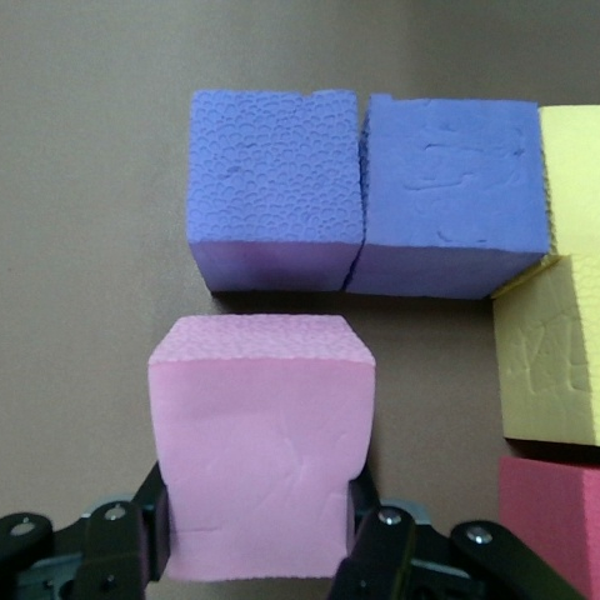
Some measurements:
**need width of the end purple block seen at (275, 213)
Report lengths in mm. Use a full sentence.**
The end purple block seen at (275, 213) measures 57 mm across.

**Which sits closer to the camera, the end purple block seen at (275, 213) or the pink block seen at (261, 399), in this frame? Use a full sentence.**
The nearer to the camera, of the end purple block seen at (275, 213) and the pink block seen at (261, 399), is the pink block.

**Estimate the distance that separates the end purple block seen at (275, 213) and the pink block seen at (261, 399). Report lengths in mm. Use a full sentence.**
The estimated distance from the pink block seen at (261, 399) to the end purple block seen at (275, 213) is 66 mm.

